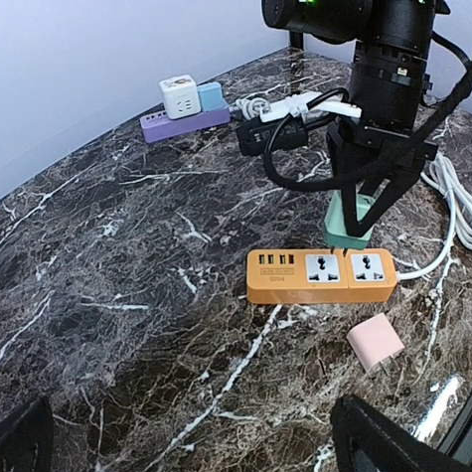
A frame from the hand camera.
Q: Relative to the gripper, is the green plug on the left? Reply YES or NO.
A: NO
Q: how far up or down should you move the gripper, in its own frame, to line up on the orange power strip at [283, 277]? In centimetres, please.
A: The TCP, moving up or down in the gripper frame to center on the orange power strip at [283, 277], needs to go 8.1 cm down.
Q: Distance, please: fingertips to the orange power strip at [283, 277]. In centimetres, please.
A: The fingertips are 25.5 cm from the orange power strip.
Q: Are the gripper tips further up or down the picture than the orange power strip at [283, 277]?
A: The gripper tips are further down in the picture.
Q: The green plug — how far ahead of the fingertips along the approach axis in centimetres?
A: Roughly 19.5 cm.
